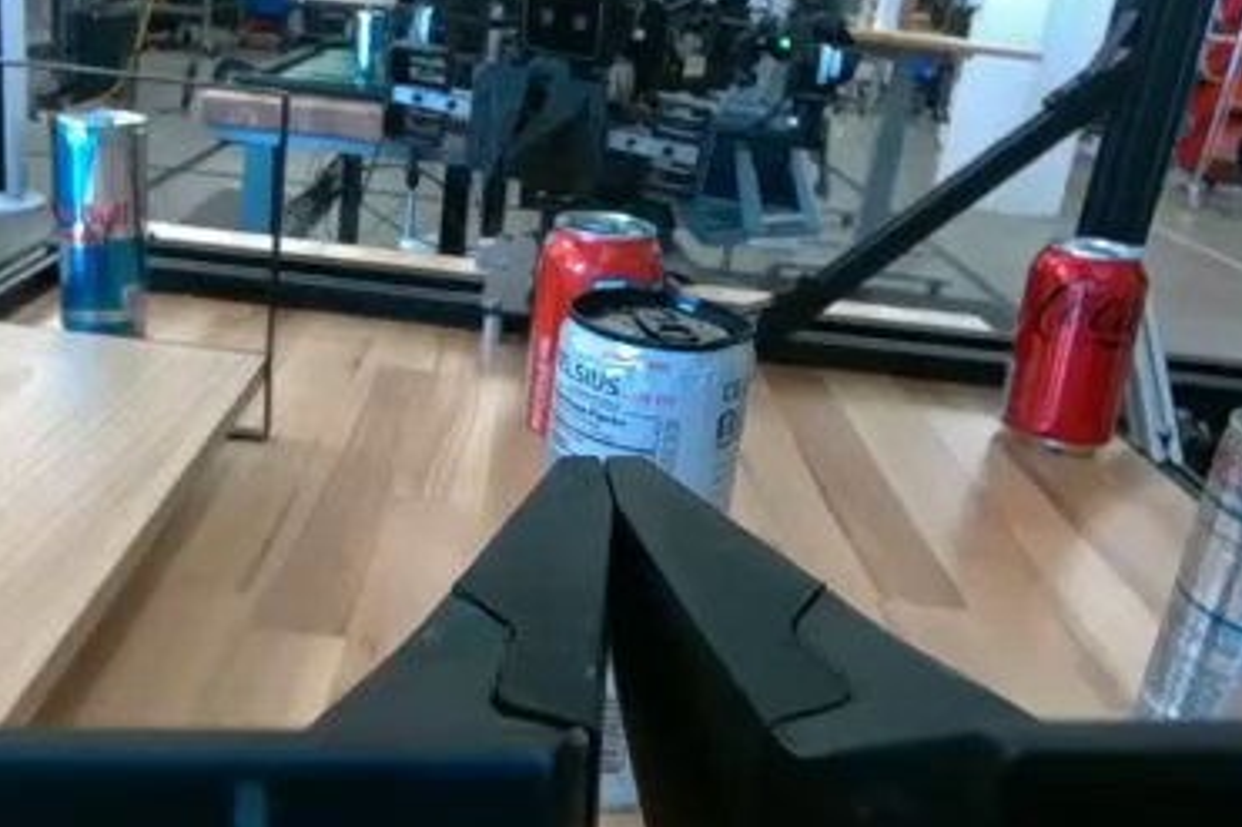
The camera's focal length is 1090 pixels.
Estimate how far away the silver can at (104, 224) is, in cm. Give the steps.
Real size ≈ 4.9 cm
Endpoints: (58, 224), (142, 224)
Size in the image = 142 - 58 = 84 px
Depth = focal length · real size / size in the image = 1090 · 4.9 / 84 = 63.6 cm
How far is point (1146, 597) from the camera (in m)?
0.51
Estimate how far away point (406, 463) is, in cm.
56.4
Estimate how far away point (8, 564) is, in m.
0.36
